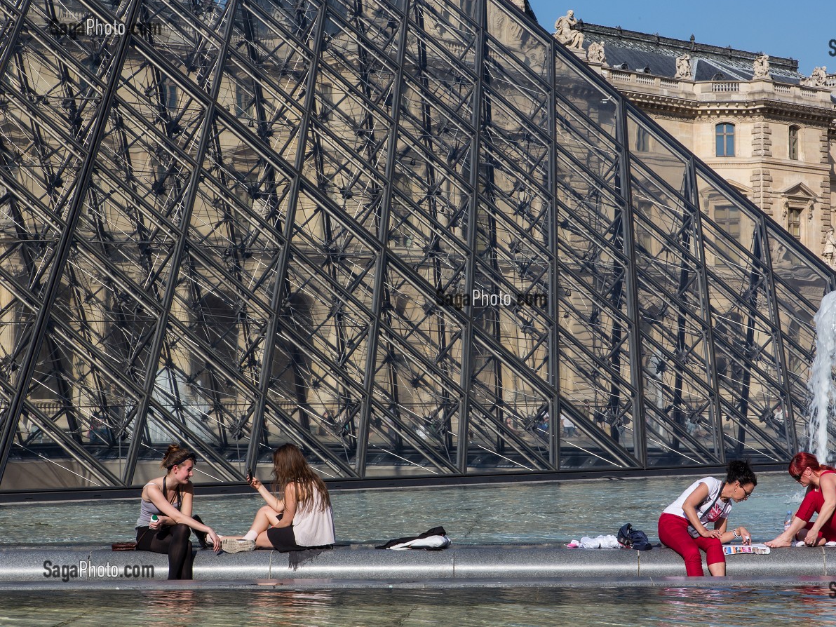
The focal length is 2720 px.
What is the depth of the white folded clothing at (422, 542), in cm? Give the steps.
Edges: (392, 545), (449, 544)
Real span ~ 35.0 cm
Apparent span = sqrt((449 - 392)**2 + (545 - 544)**2) = 57 px
Depth = focal length * real span / apparent span = 2720 * 35.0 / 57 = 1670.2 cm
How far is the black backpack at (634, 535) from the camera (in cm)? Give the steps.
Edges: (619, 528), (651, 549)
Real span ~ 23.7 cm
Apparent span = sqrt((651 - 619)**2 + (549 - 528)**2) = 38 px
Depth = focal length * real span / apparent span = 2720 * 23.7 / 38 = 1696.4 cm
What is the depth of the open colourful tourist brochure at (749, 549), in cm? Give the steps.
Edges: (722, 549), (770, 549)
Real span ~ 29.4 cm
Apparent span = 770 - 722 = 48 px
Depth = focal length * real span / apparent span = 2720 * 29.4 / 48 = 1666.0 cm
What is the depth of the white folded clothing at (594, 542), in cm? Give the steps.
Edges: (566, 545), (622, 546)
Real span ~ 35.3 cm
Apparent span = sqrt((622 - 566)**2 + (546 - 545)**2) = 56 px
Depth = focal length * real span / apparent span = 2720 * 35.3 / 56 = 1714.6 cm
